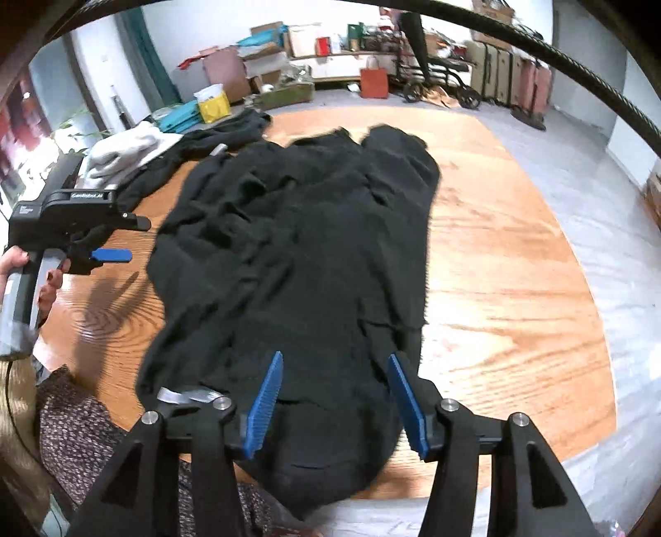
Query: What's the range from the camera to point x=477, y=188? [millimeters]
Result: About 293 mm.
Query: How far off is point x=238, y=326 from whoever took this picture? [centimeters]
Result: About 20.2 cm.
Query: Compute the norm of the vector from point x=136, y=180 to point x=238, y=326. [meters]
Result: About 0.405 m.
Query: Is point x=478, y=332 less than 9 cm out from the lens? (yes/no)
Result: No.
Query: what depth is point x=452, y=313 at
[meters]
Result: About 0.202 m.
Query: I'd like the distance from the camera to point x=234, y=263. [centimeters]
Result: About 23.1 cm.
